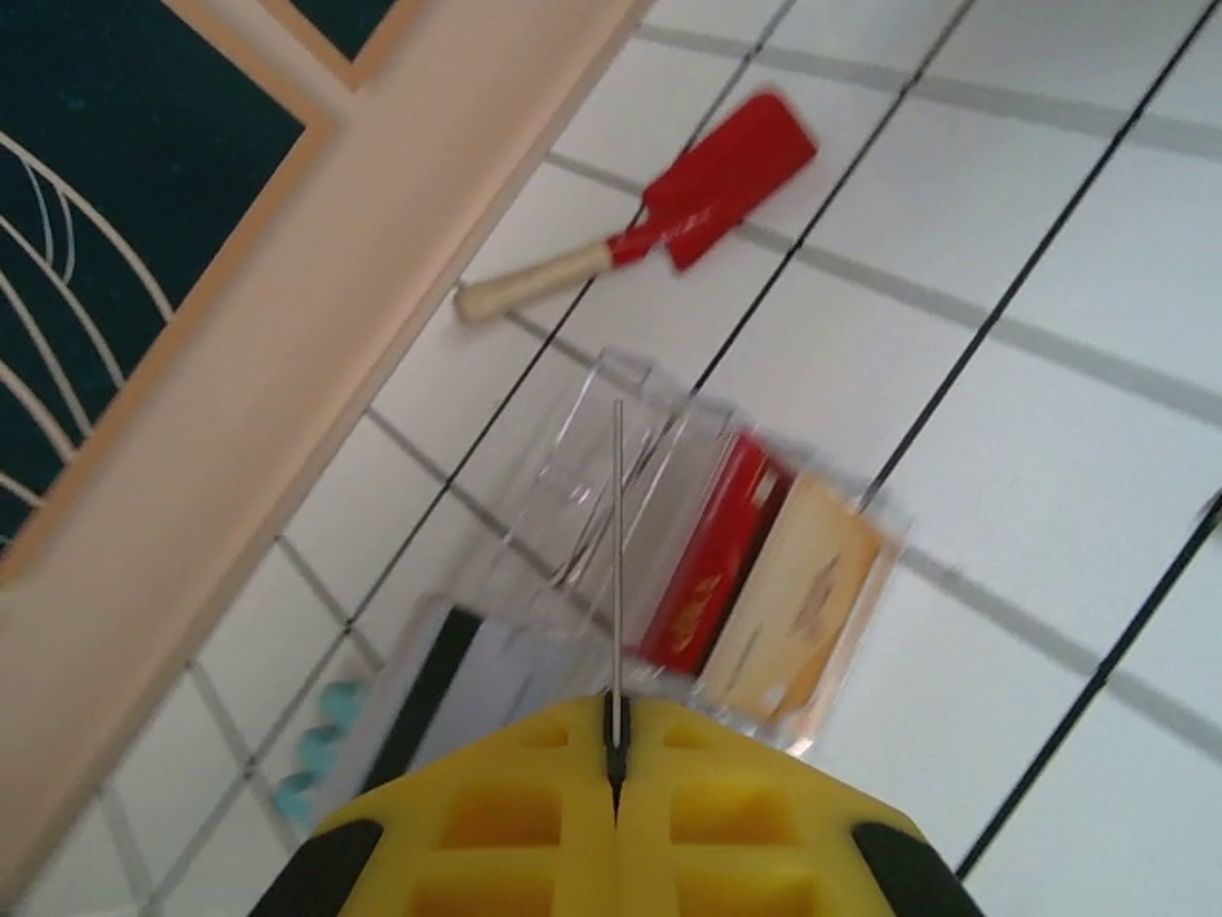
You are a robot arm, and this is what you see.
For the orange-yellow card seen at (802, 597) to come late in a sideways sweep across the picture, which side should the sweep start on, right or left?
=> left
Suppose the arm on whichever side of the frame is closer handles the orange-yellow card seen at (802, 597). Is that the left-side arm?
=> no
